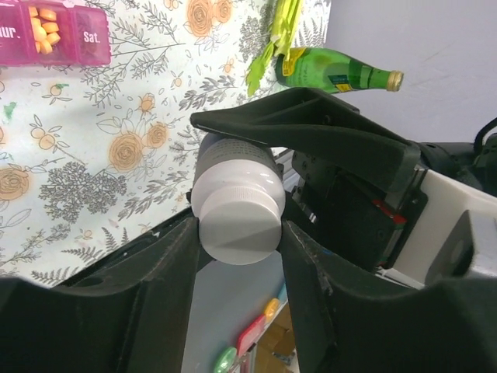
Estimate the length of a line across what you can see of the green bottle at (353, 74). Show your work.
Actual size ≈ 18.7 cm
Endpoints: (277, 62), (401, 82)
Apparent size = sqrt((401 - 277)^2 + (82 - 62)^2) = 126 px
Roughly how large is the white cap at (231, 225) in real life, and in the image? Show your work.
Actual size ≈ 3.6 cm
Endpoints: (199, 225), (280, 225)
Apparent size = 280 - 199 = 81 px
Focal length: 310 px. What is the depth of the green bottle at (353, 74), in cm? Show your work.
Depth = focal length * actual size / apparent size = 310 * 18.7 / 126 = 46.0 cm
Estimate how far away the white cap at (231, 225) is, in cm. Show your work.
Depth = focal length * actual size / apparent size = 310 * 3.6 / 81 = 13.8 cm
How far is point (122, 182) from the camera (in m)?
0.320
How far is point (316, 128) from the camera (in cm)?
15.2
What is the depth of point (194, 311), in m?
0.532
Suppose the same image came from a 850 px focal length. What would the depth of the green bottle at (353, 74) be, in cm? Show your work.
Depth = focal length * actual size / apparent size = 850 * 18.7 / 126 = 126.2 cm
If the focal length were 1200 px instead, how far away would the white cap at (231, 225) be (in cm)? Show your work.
Depth = focal length * actual size / apparent size = 1200 * 3.6 / 81 = 53.3 cm
